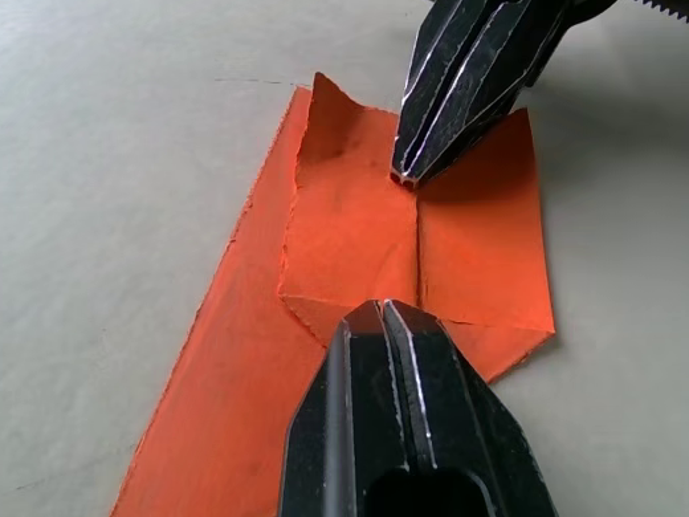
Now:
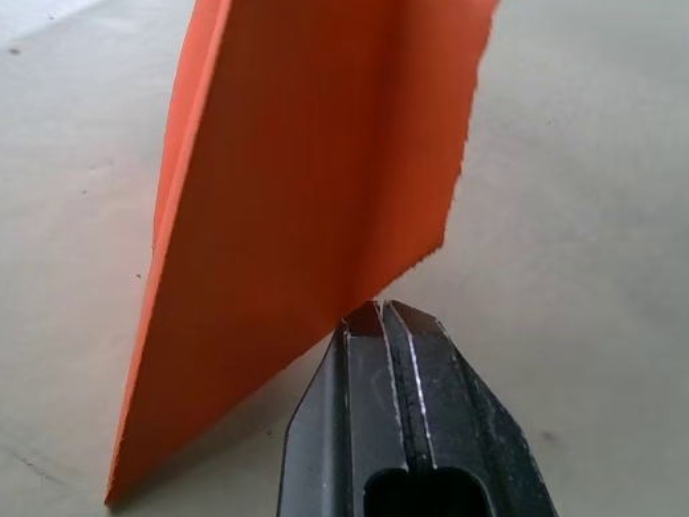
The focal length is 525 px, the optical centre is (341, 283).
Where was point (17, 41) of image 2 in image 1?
out of view
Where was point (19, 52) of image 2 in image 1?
out of view
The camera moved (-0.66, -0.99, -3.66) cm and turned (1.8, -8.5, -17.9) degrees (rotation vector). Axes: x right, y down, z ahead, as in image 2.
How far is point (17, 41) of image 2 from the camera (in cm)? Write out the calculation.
Same point in image 1: out of view, so can't triangulate
Estimated depth ≈ 20.8 cm
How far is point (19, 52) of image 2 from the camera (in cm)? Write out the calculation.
Same point in image 1: out of view, so can't triangulate
Estimated depth ≈ 20.3 cm
